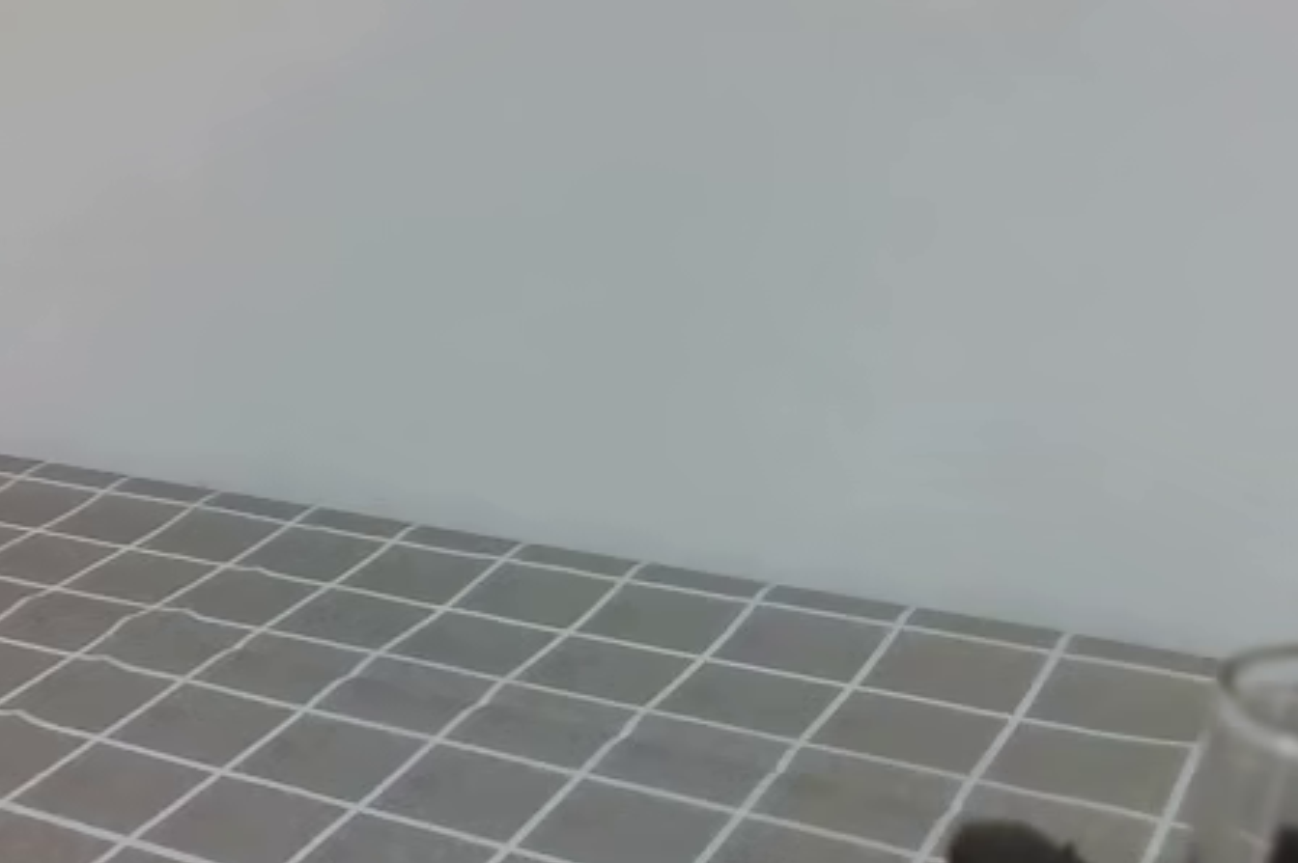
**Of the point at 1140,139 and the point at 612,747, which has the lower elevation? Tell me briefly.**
The point at 612,747 is lower.

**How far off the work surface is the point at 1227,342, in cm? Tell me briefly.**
It's 9 centimeters up.

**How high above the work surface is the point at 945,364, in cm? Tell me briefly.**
It's 8 centimeters up.

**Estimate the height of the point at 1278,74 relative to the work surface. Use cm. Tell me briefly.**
It's 16 centimeters up.

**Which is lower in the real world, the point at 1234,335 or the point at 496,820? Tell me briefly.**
It's the point at 496,820.

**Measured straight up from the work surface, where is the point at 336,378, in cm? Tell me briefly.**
It's 5 centimeters up.

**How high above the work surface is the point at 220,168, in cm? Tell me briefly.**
Its height is 13 centimeters.

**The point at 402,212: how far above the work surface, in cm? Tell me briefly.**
Its height is 12 centimeters.

